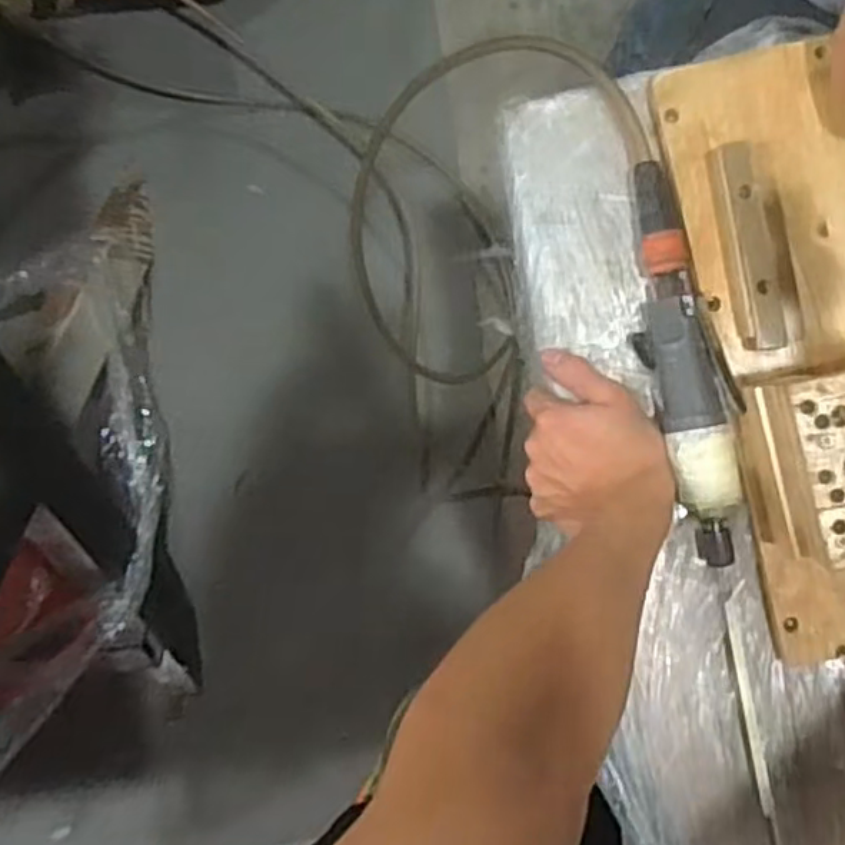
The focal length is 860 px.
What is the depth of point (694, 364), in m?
0.542
